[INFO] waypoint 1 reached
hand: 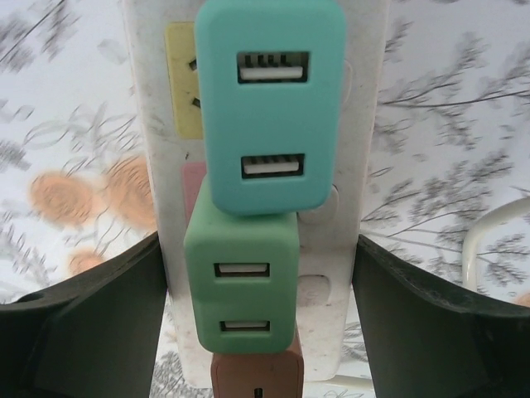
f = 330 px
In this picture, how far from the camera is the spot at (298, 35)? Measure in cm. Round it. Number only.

7

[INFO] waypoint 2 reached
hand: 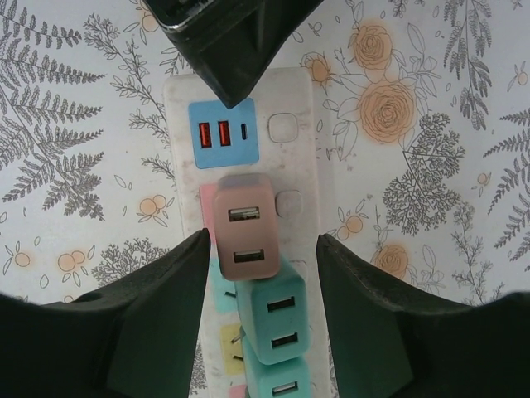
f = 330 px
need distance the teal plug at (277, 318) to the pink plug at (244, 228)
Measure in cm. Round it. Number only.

4

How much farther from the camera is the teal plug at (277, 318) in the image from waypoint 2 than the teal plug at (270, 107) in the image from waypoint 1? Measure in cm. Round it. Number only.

7

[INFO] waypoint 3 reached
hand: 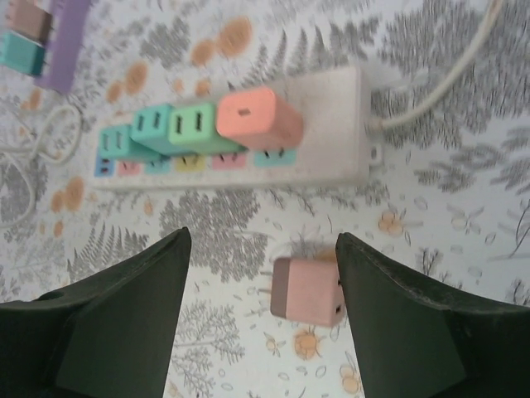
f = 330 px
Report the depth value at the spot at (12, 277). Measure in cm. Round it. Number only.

49

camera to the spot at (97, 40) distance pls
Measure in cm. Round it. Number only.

45

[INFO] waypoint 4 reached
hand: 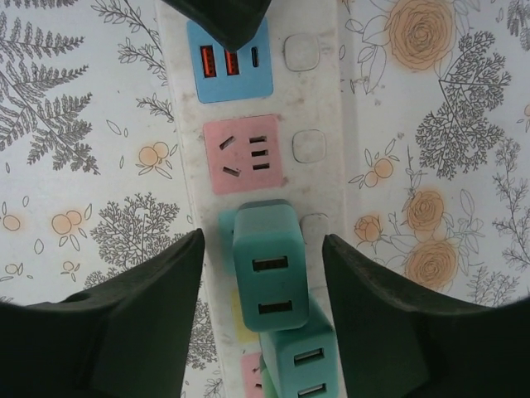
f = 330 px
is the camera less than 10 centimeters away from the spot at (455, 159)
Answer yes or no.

No

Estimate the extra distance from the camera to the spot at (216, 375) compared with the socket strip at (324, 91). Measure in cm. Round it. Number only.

6

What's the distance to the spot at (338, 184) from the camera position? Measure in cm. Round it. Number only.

16

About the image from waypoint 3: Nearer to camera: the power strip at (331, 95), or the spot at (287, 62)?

power strip at (331, 95)

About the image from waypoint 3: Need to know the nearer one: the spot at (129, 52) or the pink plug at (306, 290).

pink plug at (306, 290)

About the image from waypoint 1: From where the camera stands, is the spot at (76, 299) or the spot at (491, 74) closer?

spot at (76, 299)

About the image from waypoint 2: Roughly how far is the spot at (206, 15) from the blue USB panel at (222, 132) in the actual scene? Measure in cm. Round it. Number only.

10

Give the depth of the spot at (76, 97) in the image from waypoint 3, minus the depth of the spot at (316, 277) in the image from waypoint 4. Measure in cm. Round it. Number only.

28

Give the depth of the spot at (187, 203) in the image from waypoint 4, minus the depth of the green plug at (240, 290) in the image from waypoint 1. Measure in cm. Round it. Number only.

9

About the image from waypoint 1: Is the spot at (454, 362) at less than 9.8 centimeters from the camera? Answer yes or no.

Yes

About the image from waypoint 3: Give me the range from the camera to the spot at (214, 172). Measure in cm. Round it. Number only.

26

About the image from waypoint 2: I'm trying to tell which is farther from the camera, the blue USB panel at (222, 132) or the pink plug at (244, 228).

blue USB panel

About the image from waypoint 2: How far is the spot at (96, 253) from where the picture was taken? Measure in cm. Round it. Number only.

20

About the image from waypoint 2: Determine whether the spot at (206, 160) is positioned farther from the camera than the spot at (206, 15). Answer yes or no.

Yes

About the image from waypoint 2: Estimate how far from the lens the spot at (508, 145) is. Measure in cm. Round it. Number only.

23

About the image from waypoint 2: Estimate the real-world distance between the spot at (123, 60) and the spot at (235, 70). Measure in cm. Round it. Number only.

10

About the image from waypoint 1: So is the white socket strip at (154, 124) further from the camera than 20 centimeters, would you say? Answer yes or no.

No

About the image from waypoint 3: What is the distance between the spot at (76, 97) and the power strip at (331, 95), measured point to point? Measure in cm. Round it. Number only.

40

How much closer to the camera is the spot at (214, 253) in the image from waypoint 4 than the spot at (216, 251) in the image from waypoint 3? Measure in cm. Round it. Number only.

13

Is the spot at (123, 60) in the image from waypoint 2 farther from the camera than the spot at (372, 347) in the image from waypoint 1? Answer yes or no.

Yes

